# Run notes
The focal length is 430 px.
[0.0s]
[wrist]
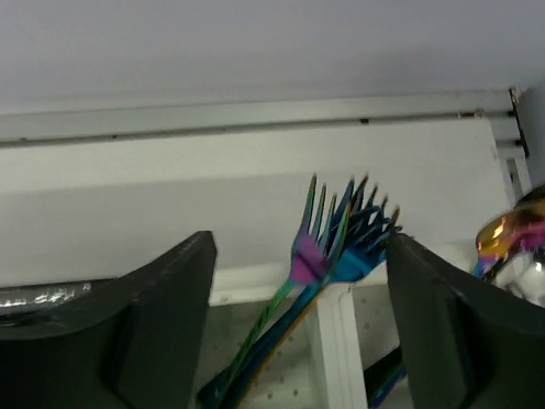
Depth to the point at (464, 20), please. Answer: It's about 28.9 cm away.
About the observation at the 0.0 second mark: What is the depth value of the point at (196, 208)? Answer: Approximately 35.0 cm.
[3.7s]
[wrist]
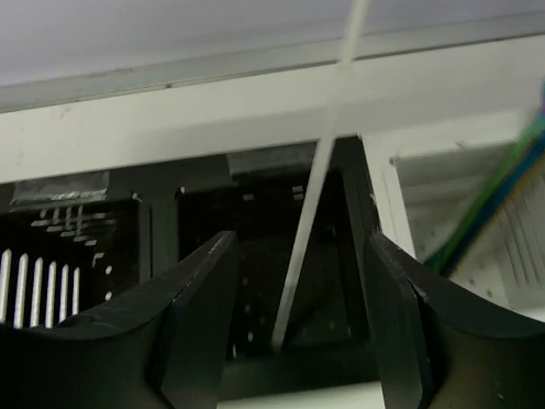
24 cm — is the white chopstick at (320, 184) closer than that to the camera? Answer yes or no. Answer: yes
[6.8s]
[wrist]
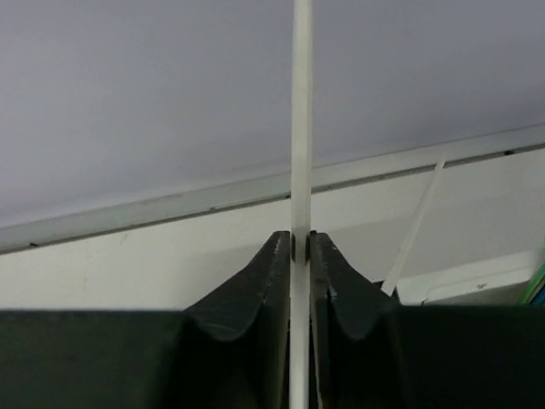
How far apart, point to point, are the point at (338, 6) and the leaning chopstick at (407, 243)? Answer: Around 20.1 cm, point to point.
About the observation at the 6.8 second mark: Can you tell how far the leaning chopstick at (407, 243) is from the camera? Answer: 36.5 cm, roughly.
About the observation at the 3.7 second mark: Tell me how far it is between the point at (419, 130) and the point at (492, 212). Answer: I'd say 5.8 cm.
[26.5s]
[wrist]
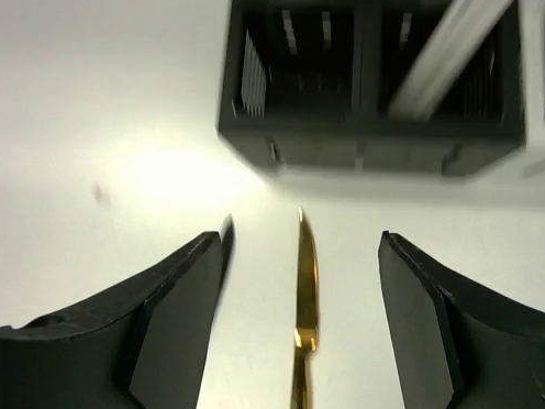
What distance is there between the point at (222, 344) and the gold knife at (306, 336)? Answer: My estimate is 7.1 cm.
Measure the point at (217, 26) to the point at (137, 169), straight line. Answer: approx 15.0 cm
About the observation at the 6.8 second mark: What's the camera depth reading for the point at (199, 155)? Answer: Around 39.1 cm.
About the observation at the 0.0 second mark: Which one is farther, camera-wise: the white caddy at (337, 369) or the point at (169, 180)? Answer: The more distant is the point at (169, 180).
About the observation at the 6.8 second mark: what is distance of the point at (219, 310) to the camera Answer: It's 8.2 cm away.
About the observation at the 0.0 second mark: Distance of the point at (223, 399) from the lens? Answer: Looks like 26.5 cm.
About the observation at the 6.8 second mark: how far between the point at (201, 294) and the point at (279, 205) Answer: ~10.5 cm
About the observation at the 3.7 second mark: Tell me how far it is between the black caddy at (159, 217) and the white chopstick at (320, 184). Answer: Around 7.3 cm.
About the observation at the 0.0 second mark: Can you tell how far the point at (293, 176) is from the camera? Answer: I'd estimate 35.8 cm.
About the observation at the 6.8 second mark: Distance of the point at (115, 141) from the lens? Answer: Depth: 35.9 cm.
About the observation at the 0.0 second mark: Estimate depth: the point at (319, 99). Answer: About 38.7 cm.
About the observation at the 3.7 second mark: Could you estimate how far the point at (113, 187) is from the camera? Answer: 20.1 cm, roughly.
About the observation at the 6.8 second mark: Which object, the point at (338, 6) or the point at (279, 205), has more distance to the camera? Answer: That would be the point at (279, 205).
